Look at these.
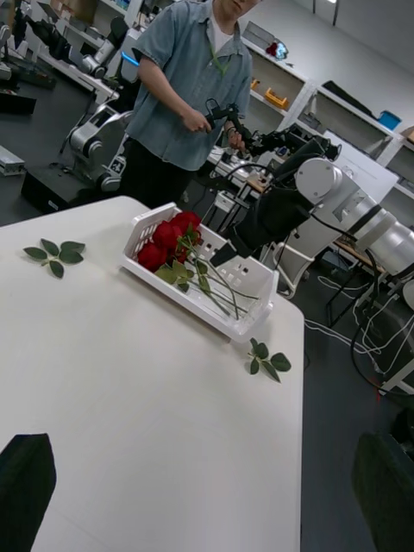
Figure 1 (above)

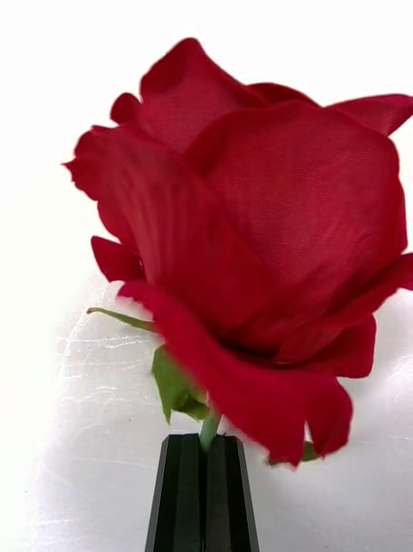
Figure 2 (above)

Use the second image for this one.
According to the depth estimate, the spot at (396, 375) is 114 mm from the camera.
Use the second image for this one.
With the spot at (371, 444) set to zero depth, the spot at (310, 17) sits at 43 mm.
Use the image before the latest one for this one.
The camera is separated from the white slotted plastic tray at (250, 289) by 962 mm.
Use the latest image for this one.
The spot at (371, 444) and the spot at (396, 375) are 24 mm apart.
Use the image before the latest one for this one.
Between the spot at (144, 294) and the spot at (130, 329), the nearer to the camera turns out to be the spot at (130, 329).
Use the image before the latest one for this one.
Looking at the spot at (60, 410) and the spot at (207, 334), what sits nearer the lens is the spot at (60, 410).
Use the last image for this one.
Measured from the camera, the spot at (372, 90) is 142 mm away.
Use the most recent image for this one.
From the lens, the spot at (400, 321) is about 119 mm away.
